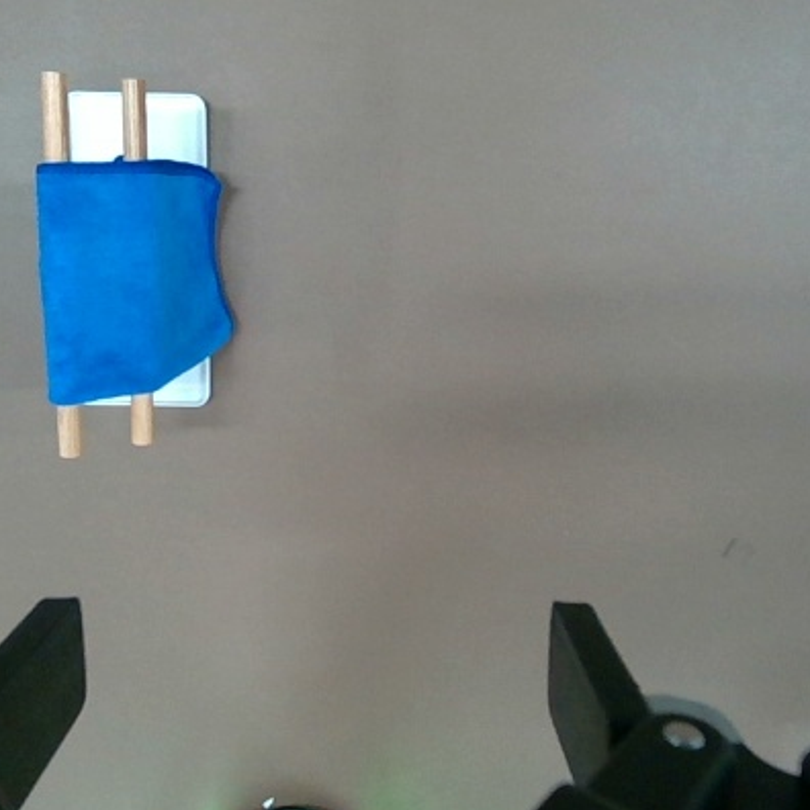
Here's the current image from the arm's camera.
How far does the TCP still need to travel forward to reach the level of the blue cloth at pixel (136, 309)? About 359 mm
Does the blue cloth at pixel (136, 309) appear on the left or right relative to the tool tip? Left
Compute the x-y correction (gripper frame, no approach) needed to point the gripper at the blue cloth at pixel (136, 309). Left by 141 mm, up by 57 mm
